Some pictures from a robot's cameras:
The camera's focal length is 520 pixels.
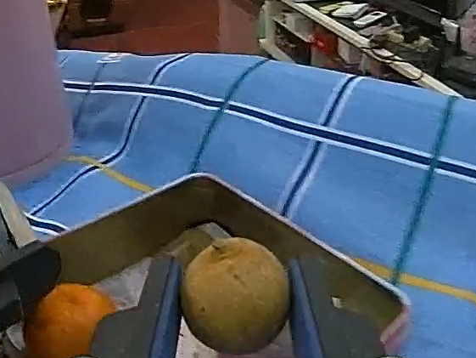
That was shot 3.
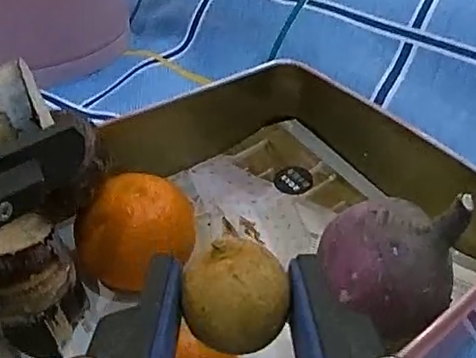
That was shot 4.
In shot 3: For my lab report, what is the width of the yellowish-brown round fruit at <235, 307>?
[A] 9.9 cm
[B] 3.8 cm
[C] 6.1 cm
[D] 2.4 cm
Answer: D
